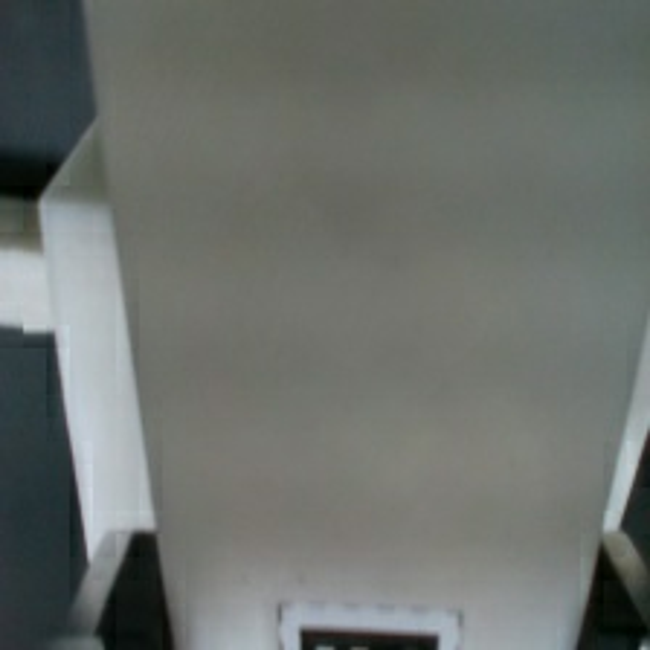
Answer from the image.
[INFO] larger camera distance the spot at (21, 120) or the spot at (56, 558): the spot at (56, 558)
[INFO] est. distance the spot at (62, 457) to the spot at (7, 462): 0.03 m
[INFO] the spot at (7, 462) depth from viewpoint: 0.26 m
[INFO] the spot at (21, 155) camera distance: 0.21 m
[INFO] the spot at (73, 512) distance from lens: 0.27 m
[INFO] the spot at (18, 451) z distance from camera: 0.26 m
